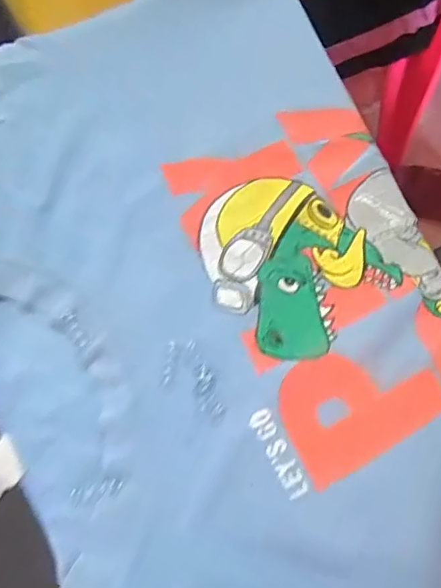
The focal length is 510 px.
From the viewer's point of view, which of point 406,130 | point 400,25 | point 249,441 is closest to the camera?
point 249,441

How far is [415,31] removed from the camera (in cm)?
57.7

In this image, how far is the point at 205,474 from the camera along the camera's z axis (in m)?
0.21

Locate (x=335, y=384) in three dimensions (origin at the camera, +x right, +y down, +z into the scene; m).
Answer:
(0.048, 0.036, 0.212)

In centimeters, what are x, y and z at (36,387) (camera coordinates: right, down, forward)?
(-7.4, 3.6, 23.0)

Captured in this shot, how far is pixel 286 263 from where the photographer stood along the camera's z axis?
0.734ft

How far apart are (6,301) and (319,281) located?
0.449ft

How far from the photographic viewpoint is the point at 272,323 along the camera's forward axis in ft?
0.73

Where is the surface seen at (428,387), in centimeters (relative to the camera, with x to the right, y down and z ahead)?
(8.6, 3.8, 20.6)

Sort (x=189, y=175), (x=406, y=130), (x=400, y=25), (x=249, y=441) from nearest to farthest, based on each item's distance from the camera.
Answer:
(x=249, y=441), (x=189, y=175), (x=400, y=25), (x=406, y=130)

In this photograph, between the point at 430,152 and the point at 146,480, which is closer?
the point at 146,480

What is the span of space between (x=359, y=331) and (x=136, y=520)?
0.367 feet

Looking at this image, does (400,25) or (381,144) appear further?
(381,144)

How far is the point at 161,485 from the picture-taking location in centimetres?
21.5

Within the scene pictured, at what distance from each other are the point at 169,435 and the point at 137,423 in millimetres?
15

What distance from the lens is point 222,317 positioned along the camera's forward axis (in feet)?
0.74

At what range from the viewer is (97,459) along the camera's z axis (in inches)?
8.76

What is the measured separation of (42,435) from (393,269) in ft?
0.52

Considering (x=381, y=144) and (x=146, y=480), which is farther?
(x=381, y=144)

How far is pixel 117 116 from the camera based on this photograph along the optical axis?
9.63 inches

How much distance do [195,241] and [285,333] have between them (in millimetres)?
58

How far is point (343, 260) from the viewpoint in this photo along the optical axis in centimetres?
22.1

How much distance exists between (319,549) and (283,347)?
0.243ft
